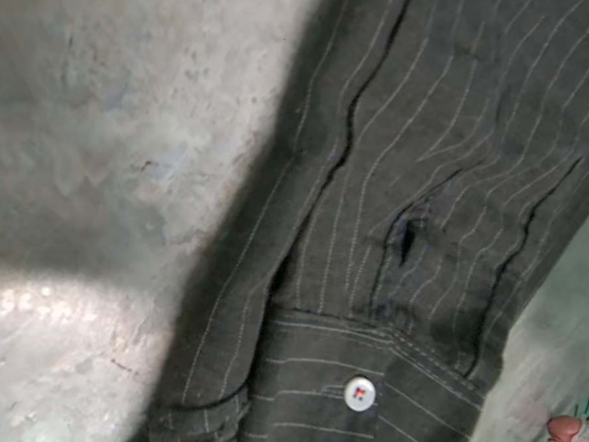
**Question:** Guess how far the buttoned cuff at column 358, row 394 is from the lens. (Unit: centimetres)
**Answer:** 17.6 cm.

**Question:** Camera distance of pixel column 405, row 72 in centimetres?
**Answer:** 14.7 cm.

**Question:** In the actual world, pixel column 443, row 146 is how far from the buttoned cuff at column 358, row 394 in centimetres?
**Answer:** 8.8 cm.

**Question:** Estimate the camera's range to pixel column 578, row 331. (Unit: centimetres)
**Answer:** 49.3 cm.

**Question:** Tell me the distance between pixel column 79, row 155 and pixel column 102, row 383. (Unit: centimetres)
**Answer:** 6.3 cm.

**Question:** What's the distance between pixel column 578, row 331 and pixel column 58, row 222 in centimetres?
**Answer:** 51.3 cm.

